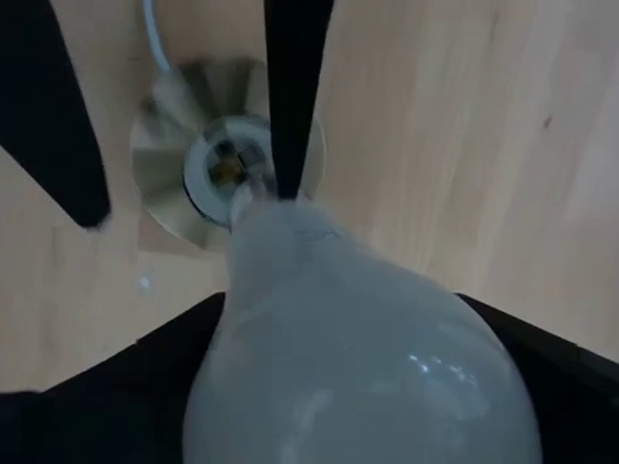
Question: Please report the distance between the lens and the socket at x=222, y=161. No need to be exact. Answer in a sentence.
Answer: Relative to the camera, the socket at x=222, y=161 sits at a depth of 9 in.

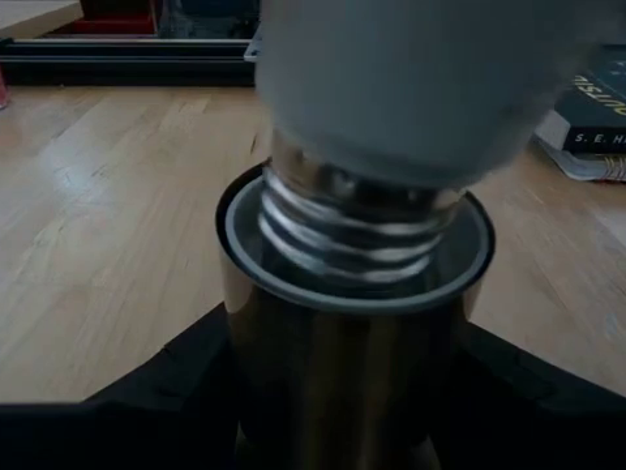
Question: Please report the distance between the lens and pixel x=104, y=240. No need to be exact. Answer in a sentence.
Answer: Relative to the camera, pixel x=104, y=240 sits at a depth of 7 in.

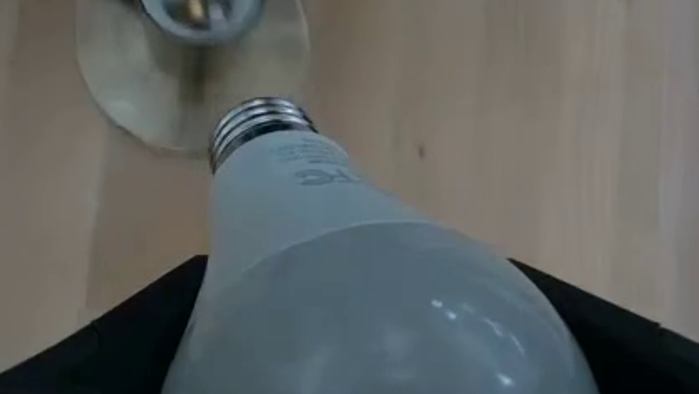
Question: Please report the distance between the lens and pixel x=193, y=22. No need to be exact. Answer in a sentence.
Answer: Relative to the camera, pixel x=193, y=22 sits at a depth of 8 in.

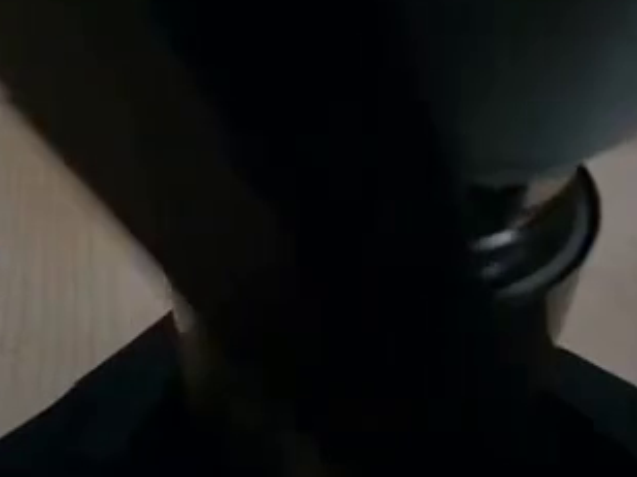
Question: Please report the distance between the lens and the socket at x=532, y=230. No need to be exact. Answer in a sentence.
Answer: Relative to the camera, the socket at x=532, y=230 sits at a depth of 3 in.

